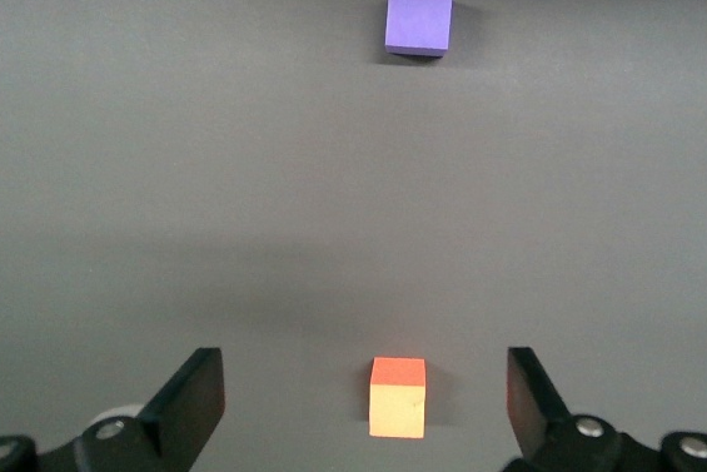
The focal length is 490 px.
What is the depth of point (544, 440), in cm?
11.1
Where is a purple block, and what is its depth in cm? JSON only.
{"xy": [421, 18], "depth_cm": 46.4}
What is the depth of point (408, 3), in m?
0.463
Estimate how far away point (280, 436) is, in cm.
60.4
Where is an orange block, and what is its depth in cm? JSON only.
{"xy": [397, 396], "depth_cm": 52.3}
